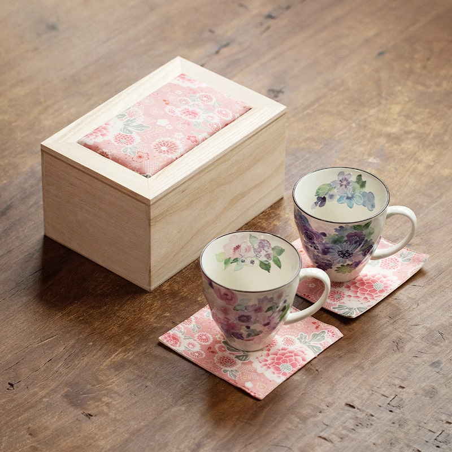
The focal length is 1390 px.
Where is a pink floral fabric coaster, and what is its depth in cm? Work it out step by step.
Location: (250, 363)
Opposite edges: (159, 339), (340, 338)
Size in pixels = √((340 − 159)² + (339 − 338)²) = 181 px
Actual size ≈ 15.1 cm
Depth = focal length × actual size / size in pixels = 1390 × 15.1 / 181 = 116.0 cm
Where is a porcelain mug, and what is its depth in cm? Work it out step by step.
Location: (254, 286)
Opposite edges: (234, 233), (273, 337)
Size in pixels = √((273 − 234)² + (337 − 233)²) = 111 px
Actual size ≈ 9.2 cm
Depth = focal length × actual size / size in pixels = 1390 × 9.2 / 111 = 115.2 cm
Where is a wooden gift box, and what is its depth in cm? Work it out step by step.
Location: (168, 196)
Opposite edges: (44, 228), (285, 140)
Size in pixels = √((285 − 44)² + (228 − 140)²) = 257 px
Actual size ≈ 23.1 cm
Depth = focal length × actual size / size in pixels = 1390 × 23.1 / 257 = 124.9 cm
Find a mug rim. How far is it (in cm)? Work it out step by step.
Location: (251, 291)
Opposite edges: (199, 256), (301, 265)
Size in pixels = √((301 − 199)² + (265 − 256)²) = 102 px
Actual size ≈ 8.2 cm
Depth = focal length × actual size / size in pixels = 1390 × 8.2 / 102 = 111.7 cm
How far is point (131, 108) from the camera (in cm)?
129.2
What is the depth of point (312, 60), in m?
1.572
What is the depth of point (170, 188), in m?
1.207
